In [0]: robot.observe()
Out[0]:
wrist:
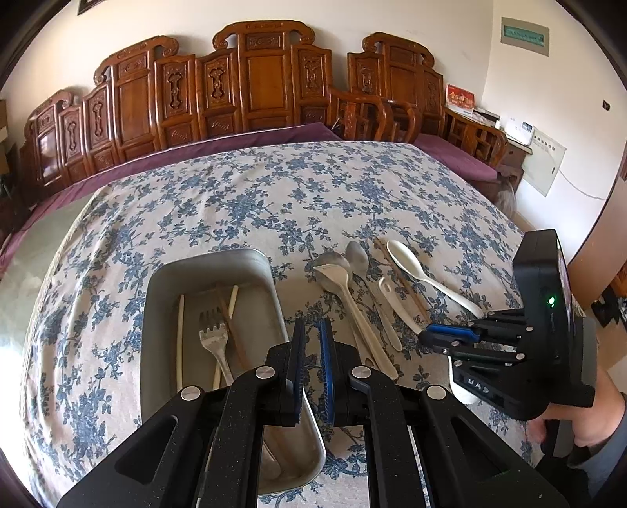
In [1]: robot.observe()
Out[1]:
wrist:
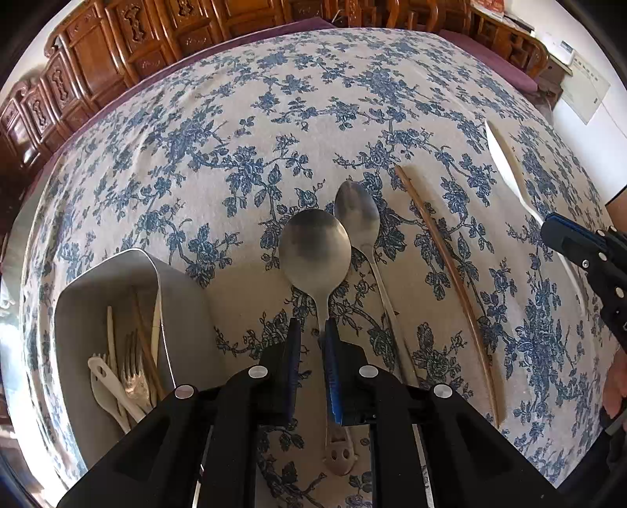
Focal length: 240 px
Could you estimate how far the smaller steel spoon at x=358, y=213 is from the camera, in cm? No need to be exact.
15 cm.
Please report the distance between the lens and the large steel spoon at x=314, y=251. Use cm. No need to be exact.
Around 14 cm.
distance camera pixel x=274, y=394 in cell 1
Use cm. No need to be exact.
It's about 7 cm away.
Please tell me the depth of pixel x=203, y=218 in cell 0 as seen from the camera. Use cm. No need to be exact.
35 cm from the camera.
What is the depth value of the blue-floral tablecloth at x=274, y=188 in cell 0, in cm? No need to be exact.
Somewhere near 42 cm.
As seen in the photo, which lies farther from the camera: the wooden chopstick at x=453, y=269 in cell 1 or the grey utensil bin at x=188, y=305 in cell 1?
Probably the wooden chopstick.
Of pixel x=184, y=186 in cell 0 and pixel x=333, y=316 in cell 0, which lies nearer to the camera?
It's pixel x=333, y=316 in cell 0.
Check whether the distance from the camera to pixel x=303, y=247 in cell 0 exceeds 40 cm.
no
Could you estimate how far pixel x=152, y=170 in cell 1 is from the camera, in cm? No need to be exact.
Around 20 cm.
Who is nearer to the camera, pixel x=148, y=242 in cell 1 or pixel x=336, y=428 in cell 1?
Pixel x=336, y=428 in cell 1 is the nearer one.
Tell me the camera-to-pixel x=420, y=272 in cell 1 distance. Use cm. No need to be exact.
Estimated at 14 cm.
